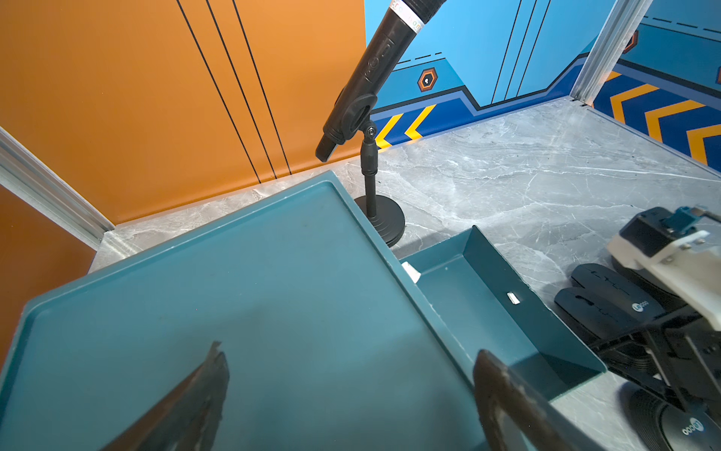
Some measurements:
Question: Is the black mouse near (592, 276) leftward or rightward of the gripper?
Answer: right

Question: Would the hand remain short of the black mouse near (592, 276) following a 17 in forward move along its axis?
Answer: no

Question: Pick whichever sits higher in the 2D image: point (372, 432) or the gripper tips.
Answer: the gripper tips

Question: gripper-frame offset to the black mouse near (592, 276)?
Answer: 12.4 in right; 4.8 in down; 8.0 in forward

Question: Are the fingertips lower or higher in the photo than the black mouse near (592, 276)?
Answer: lower

